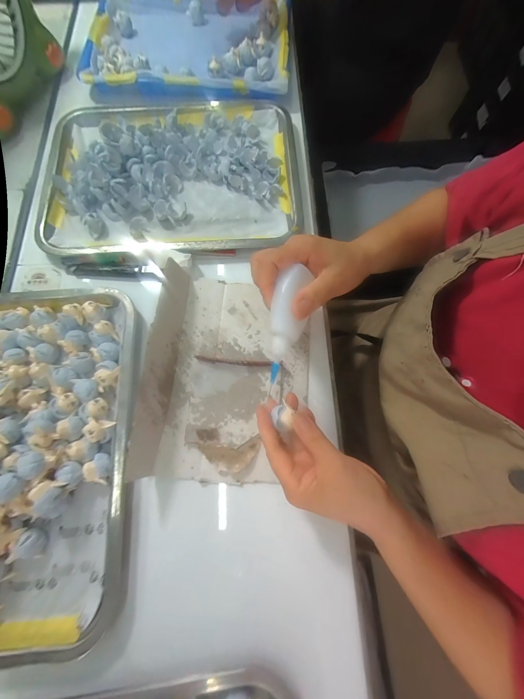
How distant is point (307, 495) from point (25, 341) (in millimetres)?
341

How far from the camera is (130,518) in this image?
0.277m

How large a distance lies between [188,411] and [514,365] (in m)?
0.291

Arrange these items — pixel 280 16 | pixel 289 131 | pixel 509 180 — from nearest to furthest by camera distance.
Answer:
pixel 509 180
pixel 289 131
pixel 280 16

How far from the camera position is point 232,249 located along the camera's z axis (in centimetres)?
34.9

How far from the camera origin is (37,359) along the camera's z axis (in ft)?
0.972

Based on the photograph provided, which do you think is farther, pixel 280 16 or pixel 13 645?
pixel 280 16

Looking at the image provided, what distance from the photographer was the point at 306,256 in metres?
0.234

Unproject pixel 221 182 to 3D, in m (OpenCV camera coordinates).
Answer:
(-0.059, -0.240, 0.386)

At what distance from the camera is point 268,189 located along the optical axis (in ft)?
1.220

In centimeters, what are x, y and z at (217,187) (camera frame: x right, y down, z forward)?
(-6.4, -23.3, 38.5)

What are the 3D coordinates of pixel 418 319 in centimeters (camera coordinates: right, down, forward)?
(13.0, -2.5, 22.2)

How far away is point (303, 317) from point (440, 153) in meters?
0.750

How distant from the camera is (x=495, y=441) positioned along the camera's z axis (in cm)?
18.5

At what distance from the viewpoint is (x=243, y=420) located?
0.296m

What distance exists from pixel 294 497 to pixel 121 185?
42.5cm

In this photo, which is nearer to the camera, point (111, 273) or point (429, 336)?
point (429, 336)

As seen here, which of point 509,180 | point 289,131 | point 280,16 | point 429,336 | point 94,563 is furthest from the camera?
point 280,16

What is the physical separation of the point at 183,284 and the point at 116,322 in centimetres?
9.4

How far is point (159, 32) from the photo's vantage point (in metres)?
0.477

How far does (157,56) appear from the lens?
487mm

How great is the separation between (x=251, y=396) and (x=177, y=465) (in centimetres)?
10.6

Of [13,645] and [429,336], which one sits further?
[13,645]
